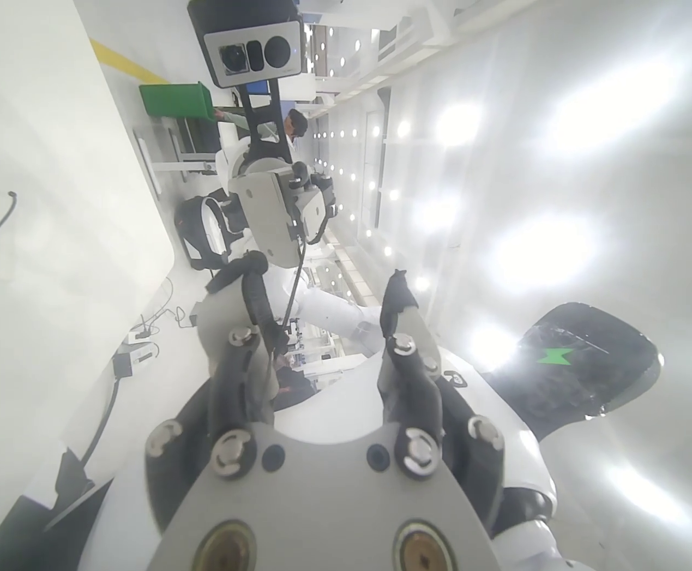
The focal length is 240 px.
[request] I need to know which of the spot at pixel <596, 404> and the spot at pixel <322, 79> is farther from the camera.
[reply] It would be the spot at pixel <322, 79>.
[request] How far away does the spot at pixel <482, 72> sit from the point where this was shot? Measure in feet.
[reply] Its depth is about 12.9 feet.
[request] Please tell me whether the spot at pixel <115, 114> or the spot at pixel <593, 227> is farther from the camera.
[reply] The spot at pixel <593, 227>, I'd say.
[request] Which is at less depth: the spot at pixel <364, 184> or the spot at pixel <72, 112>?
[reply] The nearer one is the spot at pixel <72, 112>.
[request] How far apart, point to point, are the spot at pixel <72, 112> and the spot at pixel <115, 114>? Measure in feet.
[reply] They're about 0.4 feet apart.
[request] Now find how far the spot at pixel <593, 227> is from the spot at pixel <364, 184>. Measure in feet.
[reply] It's about 17.0 feet.
